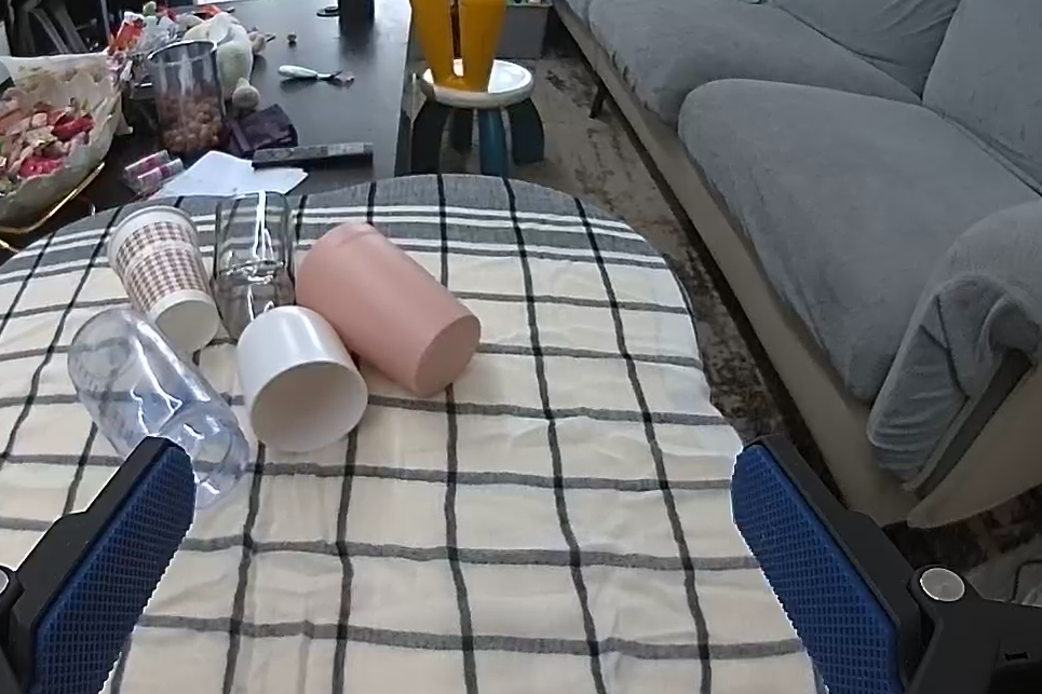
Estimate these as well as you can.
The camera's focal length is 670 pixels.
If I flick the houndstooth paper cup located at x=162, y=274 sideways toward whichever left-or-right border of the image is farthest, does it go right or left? Right
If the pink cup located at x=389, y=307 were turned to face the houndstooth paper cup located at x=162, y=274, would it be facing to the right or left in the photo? Left
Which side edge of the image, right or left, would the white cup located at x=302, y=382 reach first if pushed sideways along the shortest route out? Left
